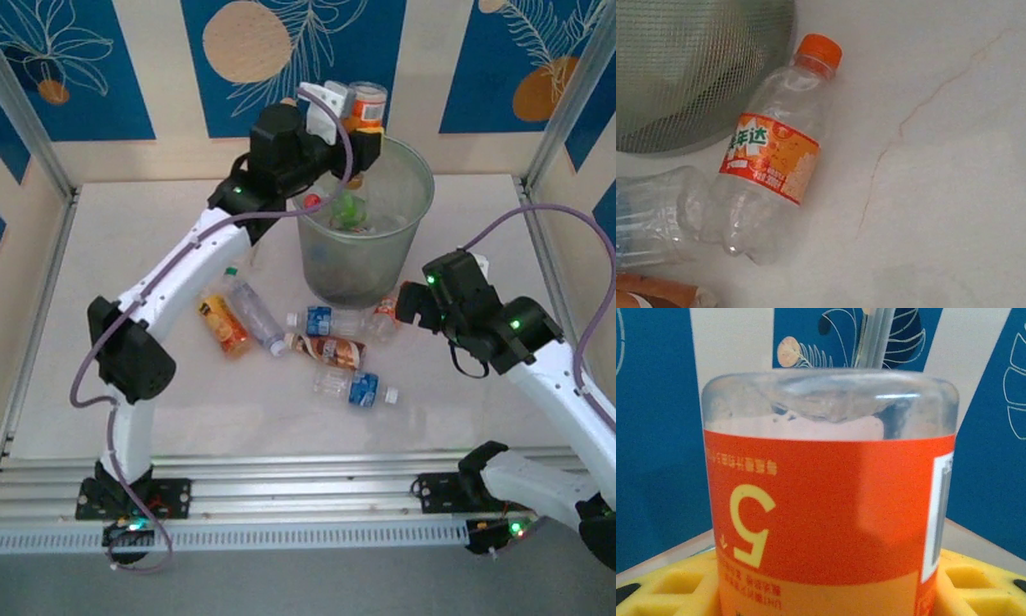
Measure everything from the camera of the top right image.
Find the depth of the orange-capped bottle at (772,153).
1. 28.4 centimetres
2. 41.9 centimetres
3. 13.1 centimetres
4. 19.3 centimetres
1
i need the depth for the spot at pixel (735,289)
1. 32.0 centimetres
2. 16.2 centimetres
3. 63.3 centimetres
1
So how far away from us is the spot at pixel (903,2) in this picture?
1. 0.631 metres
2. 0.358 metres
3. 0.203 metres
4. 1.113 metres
2
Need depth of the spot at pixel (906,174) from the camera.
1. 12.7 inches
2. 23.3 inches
1
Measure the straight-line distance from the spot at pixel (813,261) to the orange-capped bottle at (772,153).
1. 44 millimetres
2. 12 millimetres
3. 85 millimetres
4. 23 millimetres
3
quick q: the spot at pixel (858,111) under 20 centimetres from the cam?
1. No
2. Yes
1
